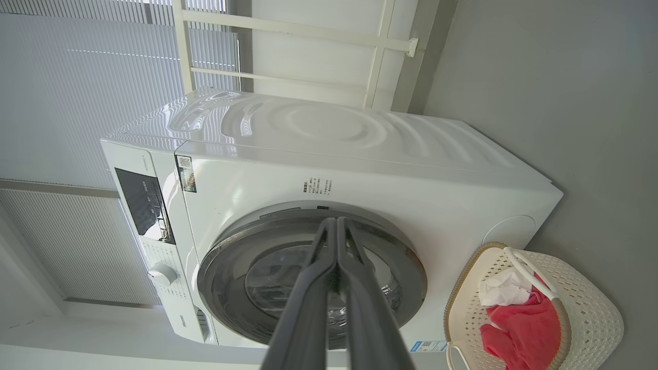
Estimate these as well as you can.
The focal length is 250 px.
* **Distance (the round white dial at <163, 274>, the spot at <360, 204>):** 0.461 m.
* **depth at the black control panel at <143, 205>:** 0.457 m.
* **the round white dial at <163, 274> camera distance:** 0.552 m.
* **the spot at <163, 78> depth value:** 1.259 m.
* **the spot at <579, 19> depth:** 0.456 m.
